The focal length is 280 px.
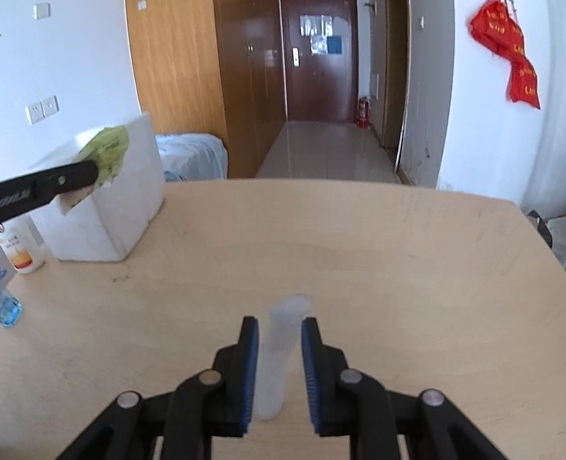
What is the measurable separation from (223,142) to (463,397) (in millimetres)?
1684

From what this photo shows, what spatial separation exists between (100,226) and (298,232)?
0.853 feet

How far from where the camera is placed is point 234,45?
150.2cm

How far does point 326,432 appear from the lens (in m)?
0.060

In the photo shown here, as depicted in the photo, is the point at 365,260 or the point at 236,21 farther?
the point at 236,21

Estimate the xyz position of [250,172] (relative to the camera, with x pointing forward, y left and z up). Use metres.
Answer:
(2.123, 0.255, 0.453)

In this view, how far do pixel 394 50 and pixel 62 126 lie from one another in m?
2.800

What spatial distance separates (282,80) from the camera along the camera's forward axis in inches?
129.57

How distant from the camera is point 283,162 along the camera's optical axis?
98.75 inches

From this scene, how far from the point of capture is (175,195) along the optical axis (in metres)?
0.466

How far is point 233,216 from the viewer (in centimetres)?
39.3

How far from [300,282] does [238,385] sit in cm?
21.2

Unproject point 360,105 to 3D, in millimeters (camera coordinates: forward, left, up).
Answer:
(3438, -1068, 1746)

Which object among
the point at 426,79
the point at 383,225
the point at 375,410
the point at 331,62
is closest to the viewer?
the point at 375,410

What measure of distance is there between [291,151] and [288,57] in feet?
5.567

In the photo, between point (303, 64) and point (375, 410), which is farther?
point (303, 64)

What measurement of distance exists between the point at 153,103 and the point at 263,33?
147.4 cm

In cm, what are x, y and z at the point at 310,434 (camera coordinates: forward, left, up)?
(15.3, -2.0, -14.4)

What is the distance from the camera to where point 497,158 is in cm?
124.3

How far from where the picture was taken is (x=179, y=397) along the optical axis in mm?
60

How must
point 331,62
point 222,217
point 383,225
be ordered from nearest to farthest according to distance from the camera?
point 383,225 < point 222,217 < point 331,62

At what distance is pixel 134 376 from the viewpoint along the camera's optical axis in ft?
0.624

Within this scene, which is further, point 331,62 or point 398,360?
point 331,62
